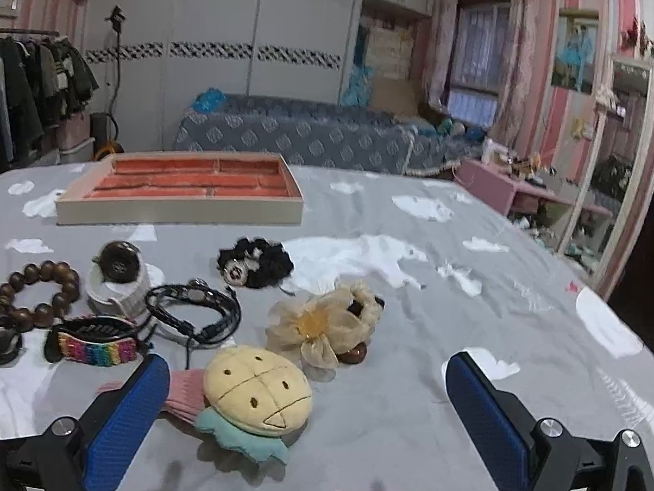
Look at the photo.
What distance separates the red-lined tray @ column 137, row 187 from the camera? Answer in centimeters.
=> approx. 49.1 centimeters
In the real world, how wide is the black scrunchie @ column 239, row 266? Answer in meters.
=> approx. 0.073 meters
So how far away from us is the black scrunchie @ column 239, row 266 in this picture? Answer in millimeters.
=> approx. 304 millimeters
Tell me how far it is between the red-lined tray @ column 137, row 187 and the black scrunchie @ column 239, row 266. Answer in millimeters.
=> approx. 311 millimeters
